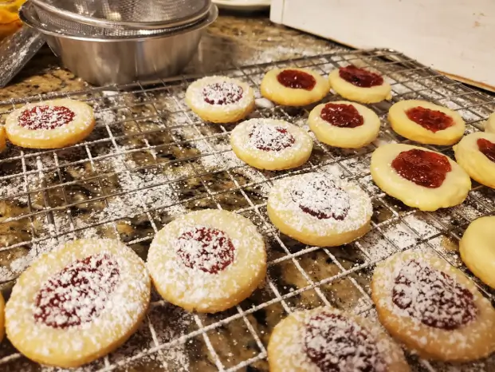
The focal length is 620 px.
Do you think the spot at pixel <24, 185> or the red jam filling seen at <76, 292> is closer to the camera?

red jam filling seen at <76, 292>

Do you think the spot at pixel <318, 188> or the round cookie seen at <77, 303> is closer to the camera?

round cookie seen at <77, 303>

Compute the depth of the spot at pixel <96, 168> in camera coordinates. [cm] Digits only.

27.4

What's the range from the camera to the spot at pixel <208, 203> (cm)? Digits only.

26.3

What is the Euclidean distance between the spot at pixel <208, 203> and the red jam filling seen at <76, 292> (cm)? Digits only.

7.3

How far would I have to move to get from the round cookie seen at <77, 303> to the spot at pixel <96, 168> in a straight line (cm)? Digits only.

8.2

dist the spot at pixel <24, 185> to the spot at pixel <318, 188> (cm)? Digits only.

12.4

